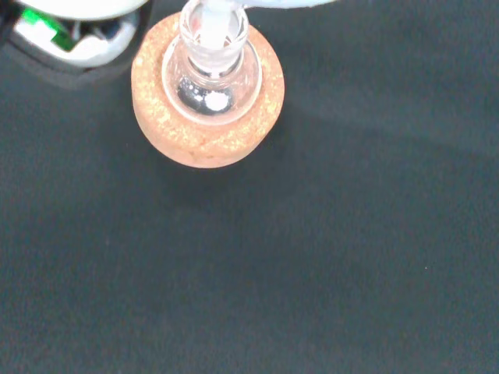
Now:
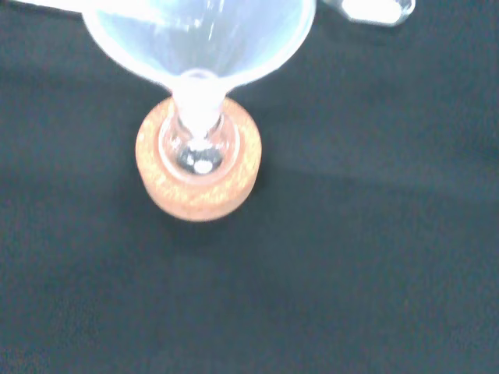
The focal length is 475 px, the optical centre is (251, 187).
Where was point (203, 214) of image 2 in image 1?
[213, 162]
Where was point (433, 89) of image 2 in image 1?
[467, 29]
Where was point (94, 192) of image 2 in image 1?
[76, 126]
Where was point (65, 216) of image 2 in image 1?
[40, 155]
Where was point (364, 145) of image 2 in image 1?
[391, 89]
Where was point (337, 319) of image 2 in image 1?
[354, 283]
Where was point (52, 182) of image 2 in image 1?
[22, 111]
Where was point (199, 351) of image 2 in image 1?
[203, 318]
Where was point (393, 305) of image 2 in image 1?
[413, 269]
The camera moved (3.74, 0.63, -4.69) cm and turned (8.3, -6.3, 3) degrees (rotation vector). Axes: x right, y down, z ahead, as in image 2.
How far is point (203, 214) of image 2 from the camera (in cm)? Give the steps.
In image 1: (213, 162)
Lens distortion: small
With the camera's turn undone = (213, 162) rotated by (-8.3, 6.3, -3) degrees = (266, 232)
Disparity in x = 266 - 203 = 63 px
Pixels from centre = 266 - 251 = 15 px
Depth = (focal length * move right - pixels from centre * move ahead) / disparity = (475 * 3.74 - 15 * (-4.69)) / 63 = (1776.5 - (-70.35)) / 63 = 1846.85 / 63 = 29.3 cm
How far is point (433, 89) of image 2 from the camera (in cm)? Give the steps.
In image 1: (467, 29)
Lens distortion: small
With the camera's turn undone = (467, 29) rotated by (-8.3, 6.3, -3) degrees = (516, 83)
Disparity in x = 516 - 433 = 83 px
Pixels from centre = 516 - 251 = 265 px
Depth = (focal length * move right - pixels from centre * move ahead) / disparity = (475 * 3.74 - 265 * (-4.69)) / 83 = (1776.5 - (-1242.85)) / 83 = 3019.35 / 83 = 36.4 cm
